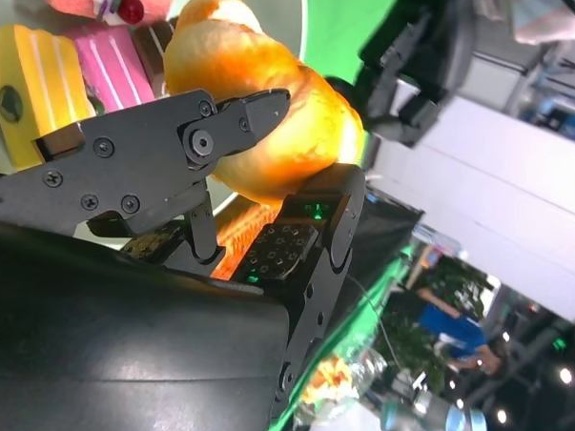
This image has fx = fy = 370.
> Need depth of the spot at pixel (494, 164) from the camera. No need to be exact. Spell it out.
Two hundred thirty-five centimetres
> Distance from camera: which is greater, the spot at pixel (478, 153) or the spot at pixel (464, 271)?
The spot at pixel (464, 271)
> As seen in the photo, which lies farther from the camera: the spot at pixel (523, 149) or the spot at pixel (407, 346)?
The spot at pixel (407, 346)
